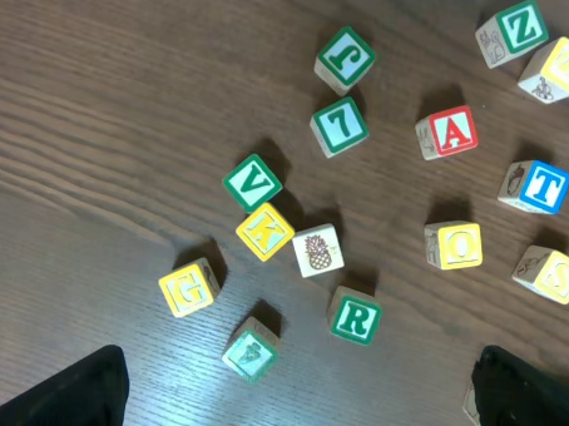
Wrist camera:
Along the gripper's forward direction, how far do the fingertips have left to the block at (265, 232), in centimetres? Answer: ~17.8 cm
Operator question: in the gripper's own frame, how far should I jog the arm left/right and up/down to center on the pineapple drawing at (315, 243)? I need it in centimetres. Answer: Right 1.3 cm; down 6.2 cm
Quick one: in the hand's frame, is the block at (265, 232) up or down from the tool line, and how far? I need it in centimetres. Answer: Down 5.5 cm
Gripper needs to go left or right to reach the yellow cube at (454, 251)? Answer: Right
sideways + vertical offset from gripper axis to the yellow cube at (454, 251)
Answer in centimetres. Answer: Right 11.0 cm; down 6.9 cm
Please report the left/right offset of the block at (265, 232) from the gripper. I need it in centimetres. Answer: Left 2.1 cm
